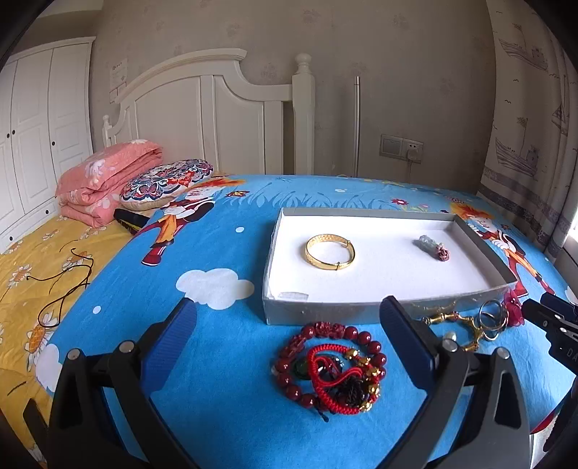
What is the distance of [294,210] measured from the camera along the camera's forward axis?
312mm

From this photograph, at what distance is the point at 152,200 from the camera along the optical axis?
0.614 meters

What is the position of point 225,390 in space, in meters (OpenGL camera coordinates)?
(-0.046, -0.112, -0.129)

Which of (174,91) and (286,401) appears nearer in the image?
(286,401)

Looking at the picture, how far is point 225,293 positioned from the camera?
21.6cm

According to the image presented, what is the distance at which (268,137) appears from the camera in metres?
0.856

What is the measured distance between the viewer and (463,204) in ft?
1.419

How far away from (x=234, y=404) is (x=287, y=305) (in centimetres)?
8.8

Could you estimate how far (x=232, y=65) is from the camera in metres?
0.723

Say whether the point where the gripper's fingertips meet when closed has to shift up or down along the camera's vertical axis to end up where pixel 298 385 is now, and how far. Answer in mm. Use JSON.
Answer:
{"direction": "down", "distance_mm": 70}

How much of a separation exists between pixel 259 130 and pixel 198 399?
3.028 feet

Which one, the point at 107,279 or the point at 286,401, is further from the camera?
the point at 107,279

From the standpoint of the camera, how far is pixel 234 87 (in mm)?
776

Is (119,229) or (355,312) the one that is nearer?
(355,312)

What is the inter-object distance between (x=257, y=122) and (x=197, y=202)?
0.591 metres

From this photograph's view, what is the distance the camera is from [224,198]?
0.424 meters

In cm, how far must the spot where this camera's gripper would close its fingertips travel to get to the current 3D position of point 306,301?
3.8

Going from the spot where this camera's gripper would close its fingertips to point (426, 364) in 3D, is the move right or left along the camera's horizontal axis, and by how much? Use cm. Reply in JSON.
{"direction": "right", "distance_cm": 4.9}

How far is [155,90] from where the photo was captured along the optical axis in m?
0.868

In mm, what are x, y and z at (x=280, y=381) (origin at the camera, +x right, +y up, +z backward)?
(-5, -101, -133)

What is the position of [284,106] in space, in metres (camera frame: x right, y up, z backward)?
(-0.014, 0.522, -0.780)

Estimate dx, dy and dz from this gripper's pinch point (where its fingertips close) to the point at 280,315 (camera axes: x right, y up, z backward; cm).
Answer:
(-0.6, -2.9, -4.4)

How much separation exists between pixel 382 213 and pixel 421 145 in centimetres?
64.9

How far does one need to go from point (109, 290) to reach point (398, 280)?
1.137 feet

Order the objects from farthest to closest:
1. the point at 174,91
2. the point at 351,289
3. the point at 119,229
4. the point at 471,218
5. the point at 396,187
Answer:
the point at 174,91 > the point at 119,229 > the point at 396,187 > the point at 471,218 > the point at 351,289

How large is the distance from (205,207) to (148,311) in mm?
245

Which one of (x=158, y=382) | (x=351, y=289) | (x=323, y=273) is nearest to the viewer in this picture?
(x=158, y=382)
